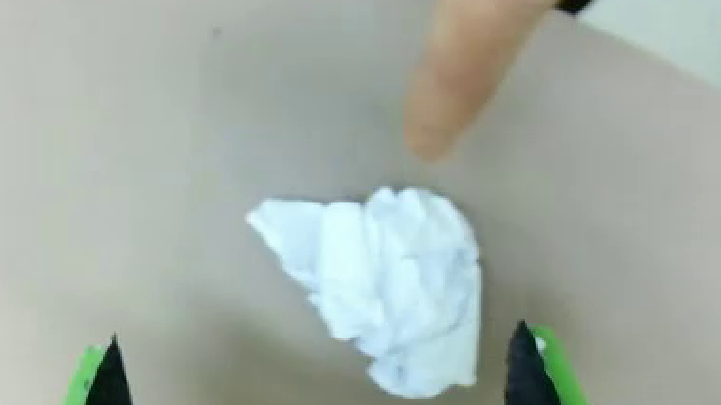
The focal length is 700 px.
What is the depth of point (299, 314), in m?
0.205
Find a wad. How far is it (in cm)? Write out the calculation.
Location: (381, 288)
Endpoints: (325, 324), (467, 218)
Apparent size = sqrt((467 - 325)^2 + (324 - 218)^2) = 177 px
Real size ≈ 4.6 cm
Depth = focal length * real size / apparent size = 700 * 4.6 / 177 = 18.2 cm
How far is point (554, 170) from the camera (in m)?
0.195
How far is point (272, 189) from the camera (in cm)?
20.9
